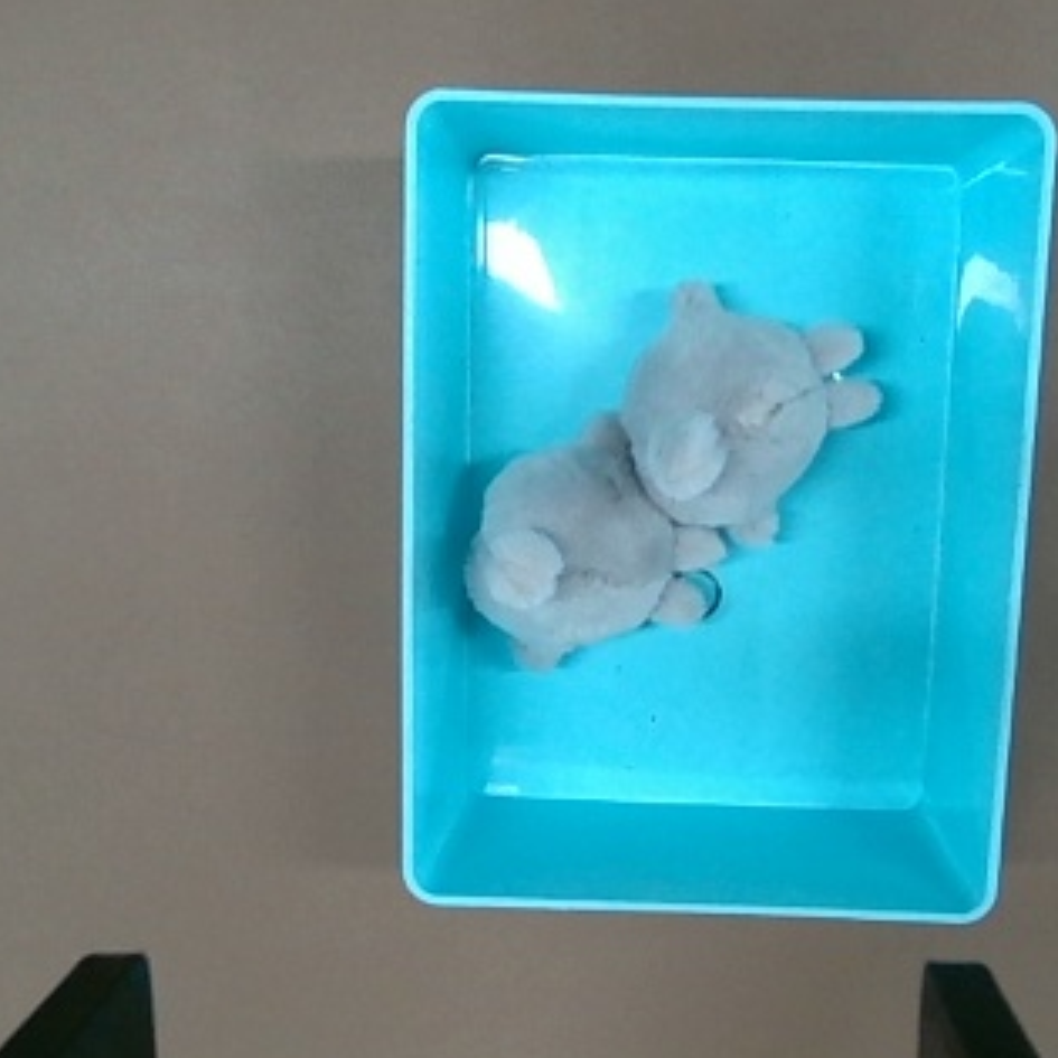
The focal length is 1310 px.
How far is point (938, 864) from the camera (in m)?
0.568
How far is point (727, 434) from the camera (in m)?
0.520
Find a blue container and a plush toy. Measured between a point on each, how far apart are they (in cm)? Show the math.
Blue container: at (992, 498), depth: about 53.6 cm
Plush toy: at (626, 492), depth: about 55.0 cm
Gap across the image: about 15.1 cm
Depth gap = 55.0 - 53.6 = 1.4 cm
Straight-line distance = sqrt(gap across the image^2 + depth gap^2) = sqrt(15.1^2 + 1.4^2) = 15.2 cm
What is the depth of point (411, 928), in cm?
64.3
